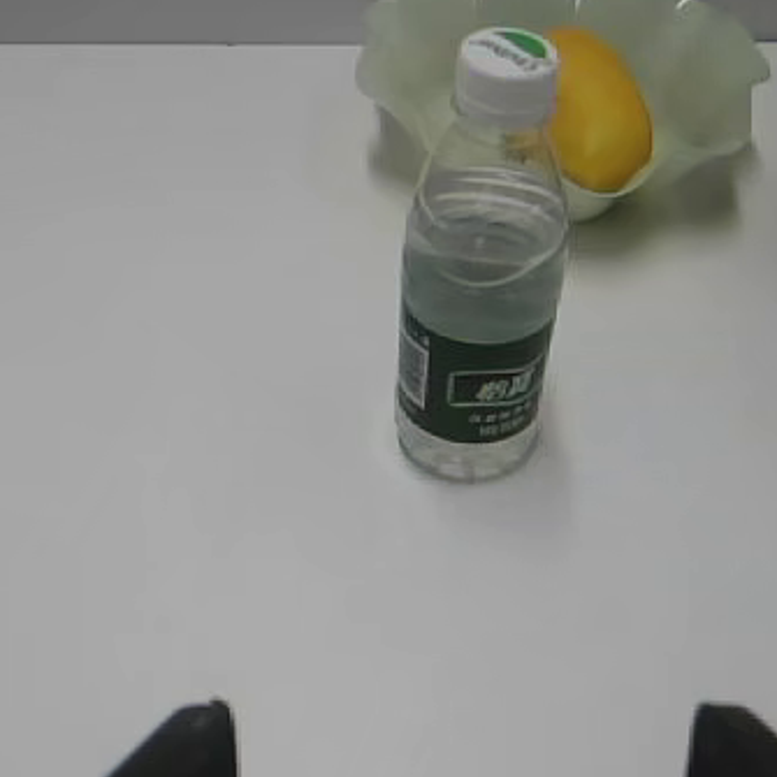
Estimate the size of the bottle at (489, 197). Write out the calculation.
Physical span ≈ 16.9 cm
Edges: (466, 477), (503, 29)
Span in pixels = √((503 − 466)² + (477 − 29)²) = 450 px
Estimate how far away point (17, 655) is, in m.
0.397
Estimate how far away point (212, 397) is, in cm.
48.3
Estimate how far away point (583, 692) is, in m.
0.398
